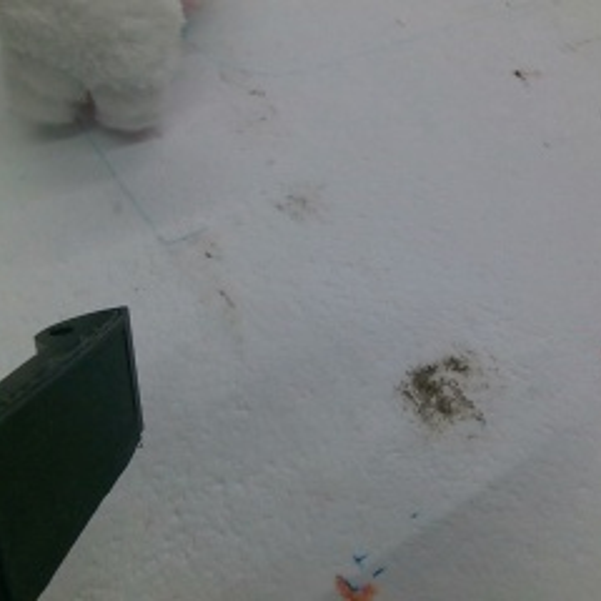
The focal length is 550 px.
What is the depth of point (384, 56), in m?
0.23
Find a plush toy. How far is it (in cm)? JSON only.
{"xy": [91, 48], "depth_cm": 14.5}
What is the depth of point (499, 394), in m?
0.15
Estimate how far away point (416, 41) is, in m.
0.24
